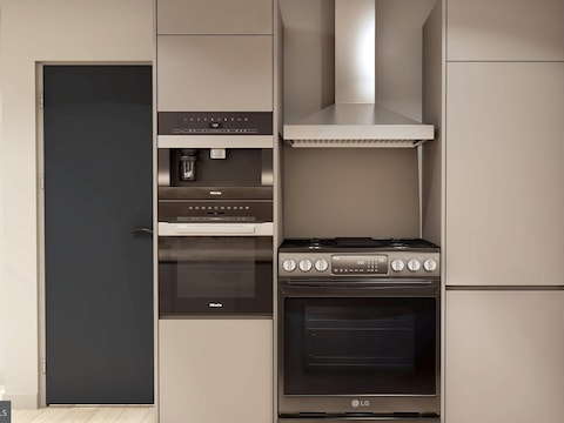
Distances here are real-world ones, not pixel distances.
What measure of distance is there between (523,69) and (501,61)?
0.12m

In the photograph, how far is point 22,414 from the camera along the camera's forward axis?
11.9ft

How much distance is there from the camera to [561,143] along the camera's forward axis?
2850mm

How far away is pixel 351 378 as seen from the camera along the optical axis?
2936 mm

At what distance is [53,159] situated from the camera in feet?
12.3

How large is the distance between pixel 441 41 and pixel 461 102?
33 centimetres

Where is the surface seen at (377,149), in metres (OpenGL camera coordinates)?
(0.57, 0.37, -3.52)

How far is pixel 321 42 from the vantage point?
11.7 ft

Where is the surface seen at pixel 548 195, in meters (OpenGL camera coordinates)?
(1.30, 0.08, -2.86)

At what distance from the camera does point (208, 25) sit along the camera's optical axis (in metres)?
3.00

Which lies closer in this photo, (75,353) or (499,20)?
(499,20)

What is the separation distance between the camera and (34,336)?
3719 millimetres

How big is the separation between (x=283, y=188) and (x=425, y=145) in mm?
862

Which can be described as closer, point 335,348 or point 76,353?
point 335,348

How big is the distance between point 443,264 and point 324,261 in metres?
0.58

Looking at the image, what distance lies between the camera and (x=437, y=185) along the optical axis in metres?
3.02

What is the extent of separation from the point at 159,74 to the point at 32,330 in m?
1.81

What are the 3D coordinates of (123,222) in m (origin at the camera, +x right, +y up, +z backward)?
(-0.96, -0.07, -3.72)

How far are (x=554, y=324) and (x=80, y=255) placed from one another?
272 cm

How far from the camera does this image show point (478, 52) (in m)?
2.88
